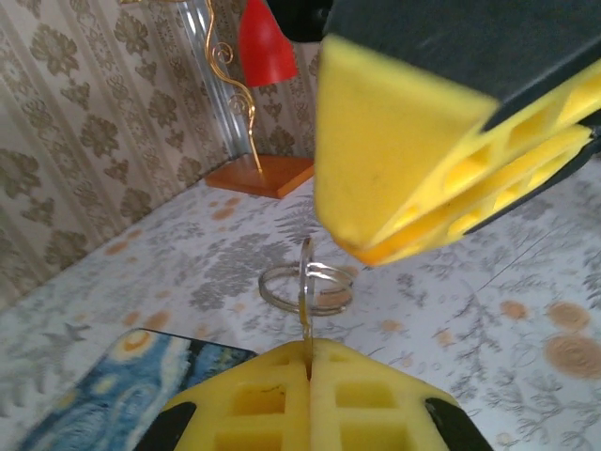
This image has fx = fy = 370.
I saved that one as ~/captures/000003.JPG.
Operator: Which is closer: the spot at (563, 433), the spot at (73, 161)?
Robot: The spot at (563, 433)
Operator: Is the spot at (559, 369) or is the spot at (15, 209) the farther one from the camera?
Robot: The spot at (15, 209)
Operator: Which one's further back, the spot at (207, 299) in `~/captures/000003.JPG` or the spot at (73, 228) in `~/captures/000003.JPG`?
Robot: The spot at (73, 228) in `~/captures/000003.JPG`
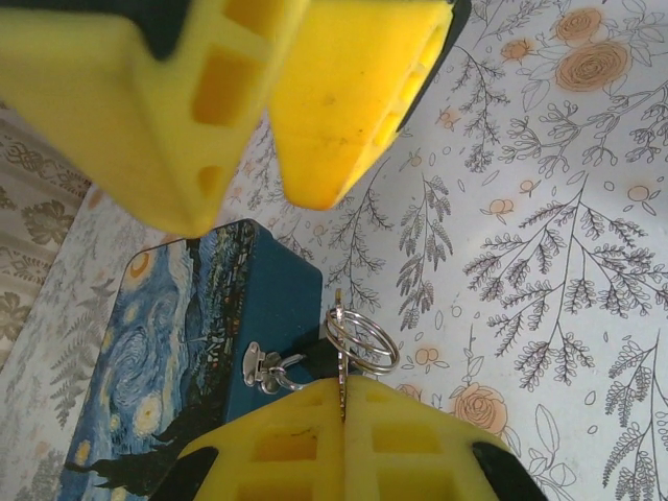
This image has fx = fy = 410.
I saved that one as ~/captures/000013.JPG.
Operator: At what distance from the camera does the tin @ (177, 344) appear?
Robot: 235 mm
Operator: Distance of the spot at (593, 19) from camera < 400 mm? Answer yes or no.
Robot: Yes
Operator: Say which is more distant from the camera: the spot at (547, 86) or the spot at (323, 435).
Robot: The spot at (547, 86)
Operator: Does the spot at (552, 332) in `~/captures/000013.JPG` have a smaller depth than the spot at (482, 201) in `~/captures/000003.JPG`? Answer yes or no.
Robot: No
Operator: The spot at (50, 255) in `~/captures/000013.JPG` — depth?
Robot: 590 mm
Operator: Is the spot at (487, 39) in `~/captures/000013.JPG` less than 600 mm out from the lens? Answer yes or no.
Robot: Yes
